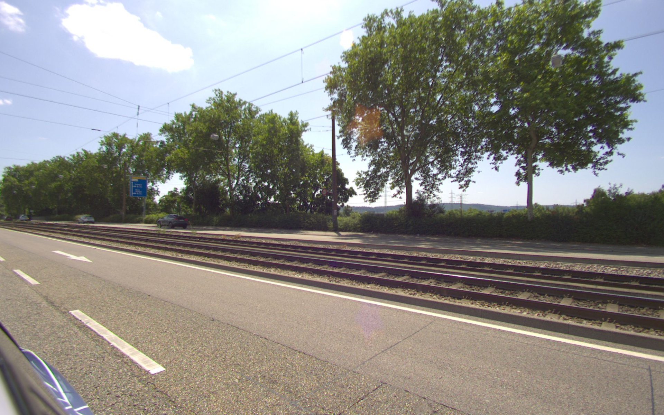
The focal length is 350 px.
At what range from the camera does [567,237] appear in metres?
20.6

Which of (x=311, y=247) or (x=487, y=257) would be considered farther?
(x=311, y=247)

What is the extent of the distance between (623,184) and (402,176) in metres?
15.5

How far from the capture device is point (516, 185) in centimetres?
2699

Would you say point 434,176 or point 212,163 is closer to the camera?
point 434,176

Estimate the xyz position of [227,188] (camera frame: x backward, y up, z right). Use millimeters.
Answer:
(-49207, 2471, -14183)

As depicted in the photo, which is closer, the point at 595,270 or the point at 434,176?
the point at 595,270

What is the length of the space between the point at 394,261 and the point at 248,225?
1220 inches

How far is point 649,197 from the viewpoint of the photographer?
19.3 metres

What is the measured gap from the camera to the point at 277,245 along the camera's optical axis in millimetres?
16715

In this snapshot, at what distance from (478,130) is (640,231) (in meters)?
11.4

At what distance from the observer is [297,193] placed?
38177 millimetres

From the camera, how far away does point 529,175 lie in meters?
23.1

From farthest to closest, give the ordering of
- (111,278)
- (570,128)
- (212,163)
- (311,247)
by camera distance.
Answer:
(212,163) → (570,128) → (311,247) → (111,278)

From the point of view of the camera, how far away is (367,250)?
1461cm

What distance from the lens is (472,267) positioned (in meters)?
10.4

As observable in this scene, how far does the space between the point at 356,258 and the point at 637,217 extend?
1760 cm

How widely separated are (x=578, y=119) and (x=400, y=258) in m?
14.9

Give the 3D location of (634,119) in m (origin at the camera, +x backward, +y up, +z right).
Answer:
(-20.63, 5.03, 18.41)

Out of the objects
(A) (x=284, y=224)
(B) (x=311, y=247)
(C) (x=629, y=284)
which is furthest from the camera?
(A) (x=284, y=224)

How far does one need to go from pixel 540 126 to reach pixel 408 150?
33.2ft

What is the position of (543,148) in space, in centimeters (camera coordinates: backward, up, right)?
(-2316, 378, 1455)

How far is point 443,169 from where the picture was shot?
1185 inches
